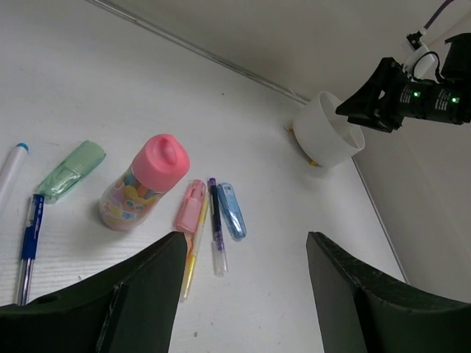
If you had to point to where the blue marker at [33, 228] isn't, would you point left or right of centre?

right

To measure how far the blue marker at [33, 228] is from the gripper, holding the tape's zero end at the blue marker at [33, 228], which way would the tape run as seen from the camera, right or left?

right

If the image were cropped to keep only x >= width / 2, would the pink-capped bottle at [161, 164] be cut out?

yes

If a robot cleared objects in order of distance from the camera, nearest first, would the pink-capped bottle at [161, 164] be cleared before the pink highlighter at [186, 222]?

yes

